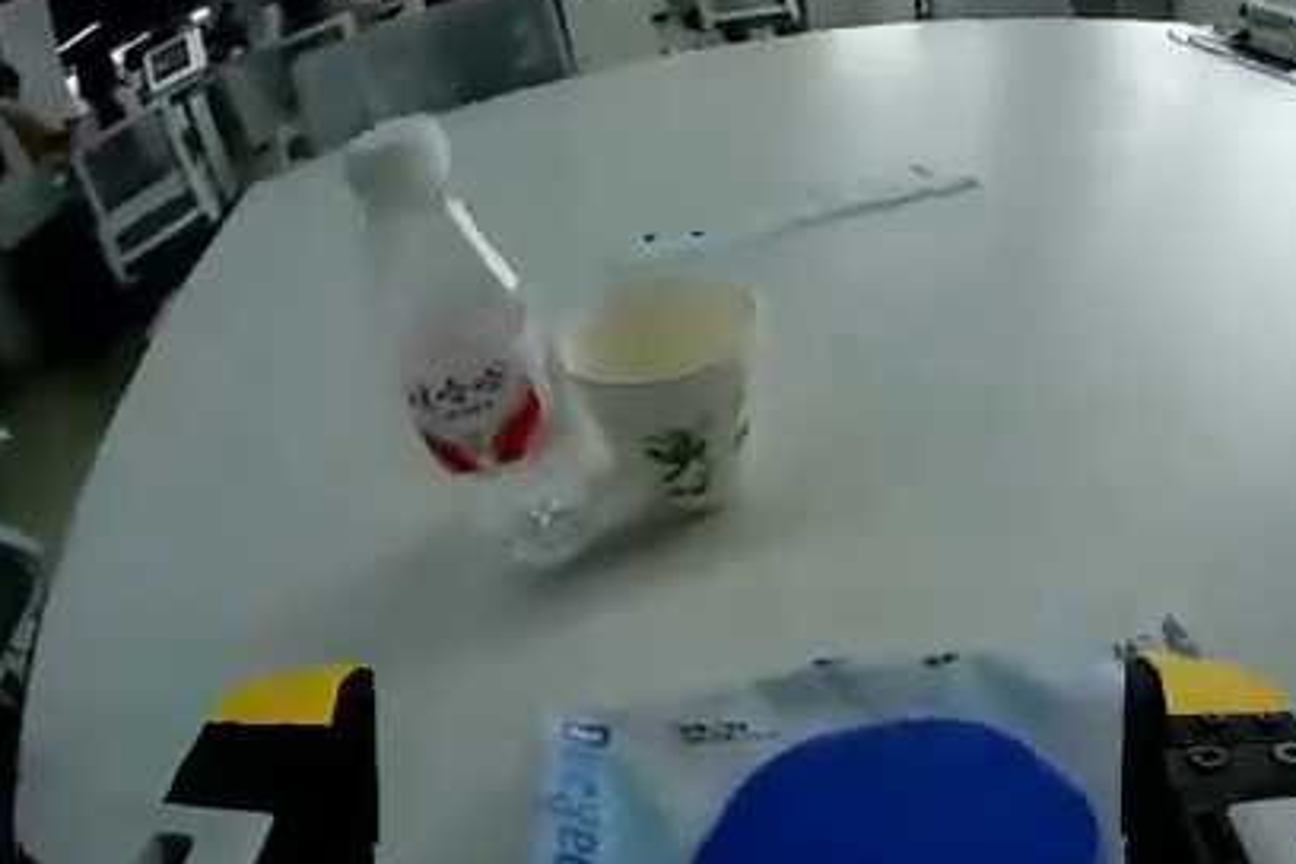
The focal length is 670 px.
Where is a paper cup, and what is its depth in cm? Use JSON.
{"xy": [671, 430], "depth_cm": 23.5}
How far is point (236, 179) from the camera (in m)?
2.826
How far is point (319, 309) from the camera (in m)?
0.439
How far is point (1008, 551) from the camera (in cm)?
24.7
